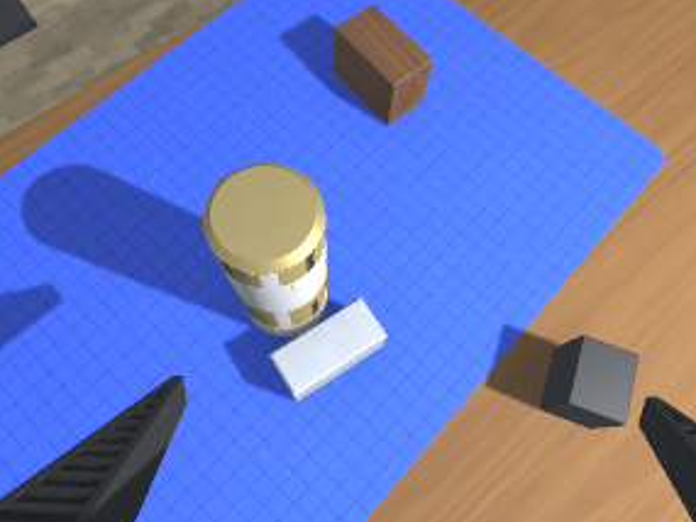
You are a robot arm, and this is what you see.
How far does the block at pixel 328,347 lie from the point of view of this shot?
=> 30.8 cm
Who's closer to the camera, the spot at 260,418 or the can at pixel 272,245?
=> the can at pixel 272,245
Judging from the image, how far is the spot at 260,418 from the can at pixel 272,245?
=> 14.9 cm
